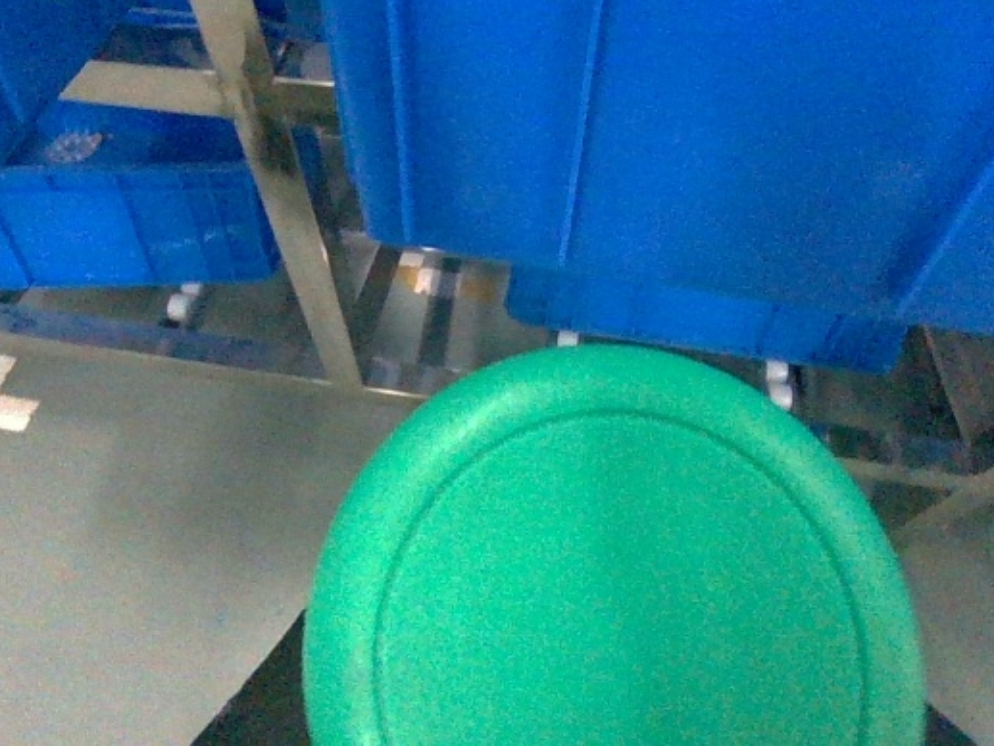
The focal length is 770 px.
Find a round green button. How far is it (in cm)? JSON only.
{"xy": [598, 548], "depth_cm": 6.9}
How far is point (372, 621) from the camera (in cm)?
6.7
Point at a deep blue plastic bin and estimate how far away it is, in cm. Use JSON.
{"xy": [641, 312], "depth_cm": 83.7}
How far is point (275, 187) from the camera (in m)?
0.549
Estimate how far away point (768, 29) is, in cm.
23.3
